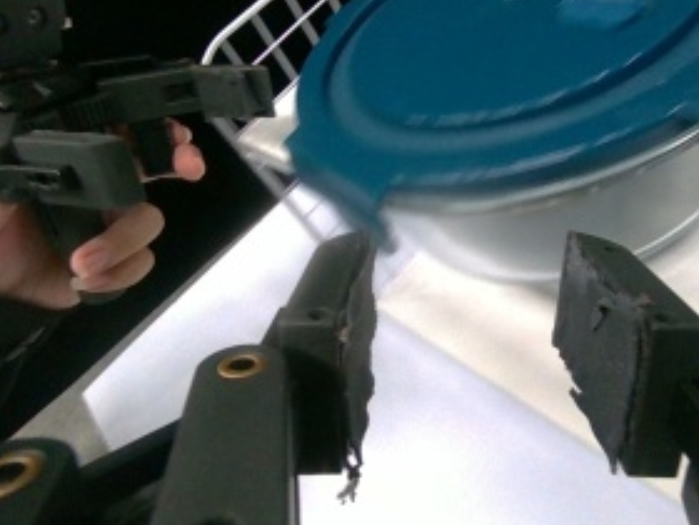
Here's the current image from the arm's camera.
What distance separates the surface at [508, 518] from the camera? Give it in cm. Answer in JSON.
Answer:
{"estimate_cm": 31.8}
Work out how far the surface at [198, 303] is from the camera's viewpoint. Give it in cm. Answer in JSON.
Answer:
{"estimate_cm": 59.7}
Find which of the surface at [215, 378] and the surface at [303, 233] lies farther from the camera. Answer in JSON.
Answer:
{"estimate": "surface at [303, 233]"}
